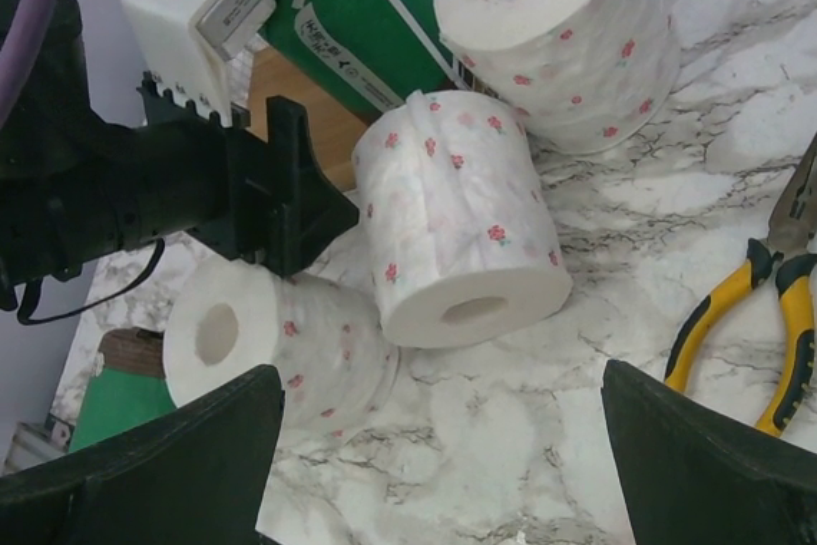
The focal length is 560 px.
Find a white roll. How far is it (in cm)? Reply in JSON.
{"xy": [469, 270], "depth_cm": 27.1}
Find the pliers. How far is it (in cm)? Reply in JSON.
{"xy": [797, 212], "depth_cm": 28.4}
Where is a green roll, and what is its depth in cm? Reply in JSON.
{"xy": [336, 26], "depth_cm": 33.6}
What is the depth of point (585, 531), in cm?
31.4
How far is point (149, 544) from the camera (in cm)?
8.6
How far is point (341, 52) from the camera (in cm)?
35.0
